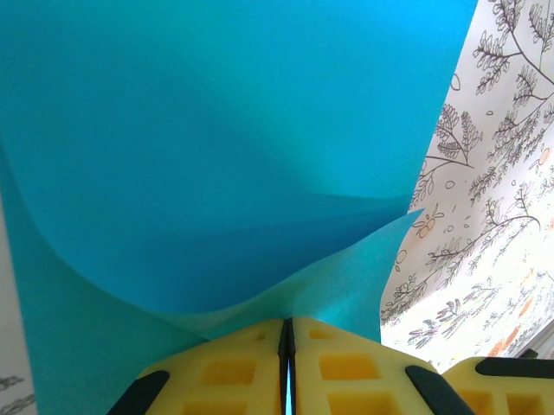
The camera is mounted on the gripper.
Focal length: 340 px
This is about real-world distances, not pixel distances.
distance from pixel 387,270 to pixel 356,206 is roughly 36 millimetres
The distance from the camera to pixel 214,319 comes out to 75 millimetres.
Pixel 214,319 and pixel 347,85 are 59 millimetres apart.
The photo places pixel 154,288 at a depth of 63 millimetres.
